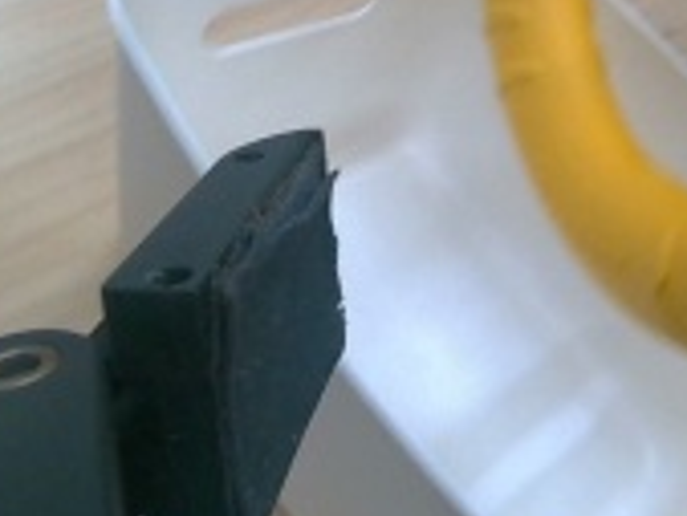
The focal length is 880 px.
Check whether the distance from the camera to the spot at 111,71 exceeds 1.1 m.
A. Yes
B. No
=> B
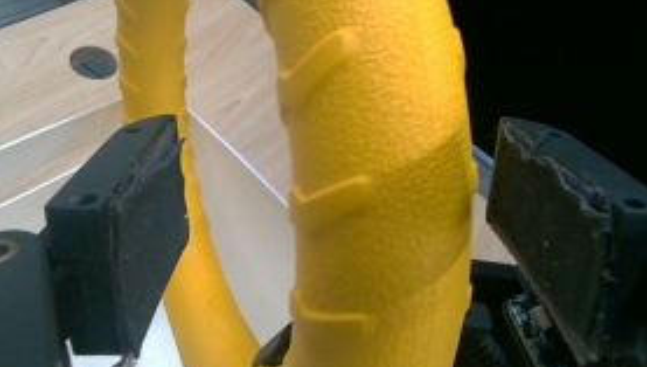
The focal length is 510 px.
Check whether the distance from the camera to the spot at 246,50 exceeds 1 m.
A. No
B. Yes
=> A
